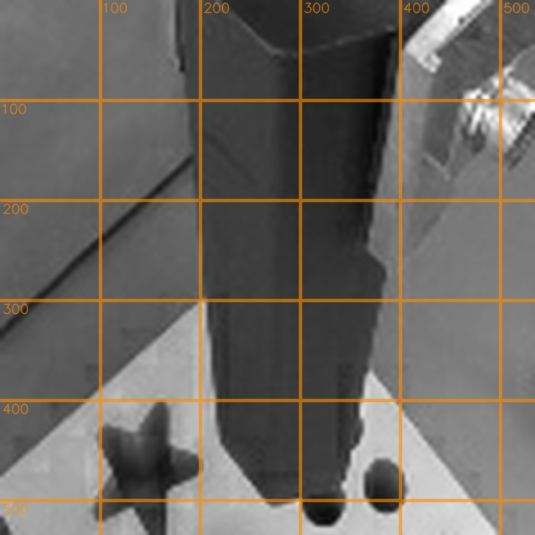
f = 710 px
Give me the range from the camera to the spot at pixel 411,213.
Around 13.7cm
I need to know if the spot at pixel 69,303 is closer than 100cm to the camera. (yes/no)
Yes
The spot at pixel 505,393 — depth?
Around 43.8cm
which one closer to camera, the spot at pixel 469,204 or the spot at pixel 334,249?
The spot at pixel 334,249
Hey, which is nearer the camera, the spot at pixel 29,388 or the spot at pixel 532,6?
The spot at pixel 532,6
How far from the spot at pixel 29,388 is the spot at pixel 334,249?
Around 32.9cm
